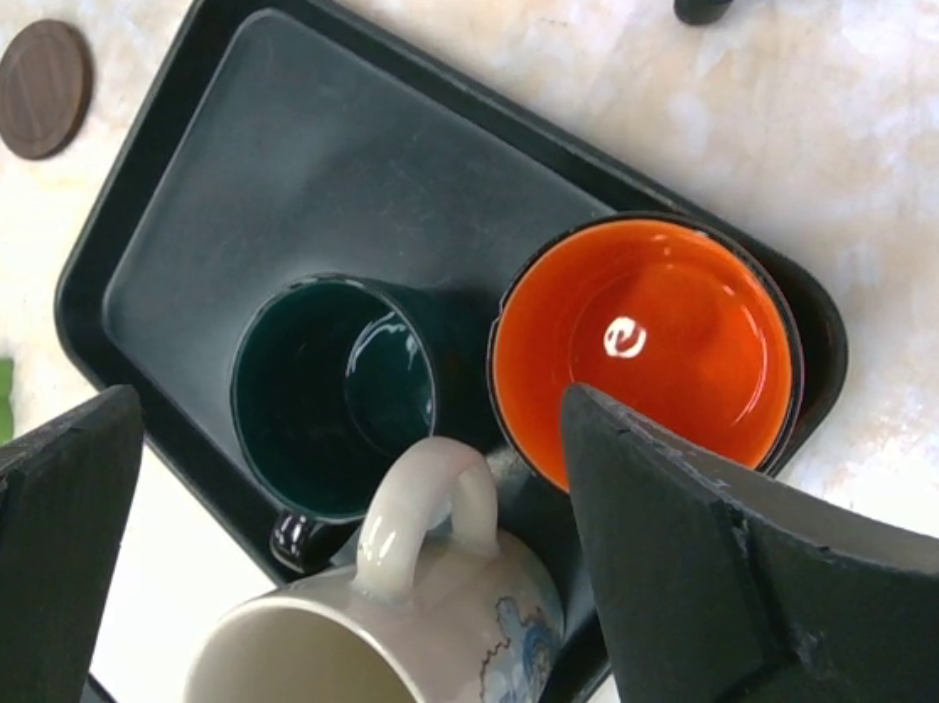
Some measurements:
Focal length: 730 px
If you ran a tape measure from the lens to each object, which of the white cup near x=425, y=626 or the dark green cup near x=356, y=381 would give the smaller reading?
a. the dark green cup
b. the white cup
b
Of the two upright gridlines in a rule-of-thirds overlay, which one, right or left, is more distant from the black tray near x=326, y=155?
a. left
b. right
b
After exchanging the positions of the dark green cup near x=356, y=381 and the white cup near x=425, y=626, would the camera see the white cup near x=425, y=626 as the more distant of the two?
a. yes
b. no
a
If this photo were rotated a quarter turn clockwise, would the dark green cup near x=356, y=381 end up above or below the orange cup near x=644, y=314?
a. below
b. above
b
From the camera's view, to sweep the orange cup near x=644, y=314 away from the gripper, do you sweep to the left?
a. no
b. yes
a
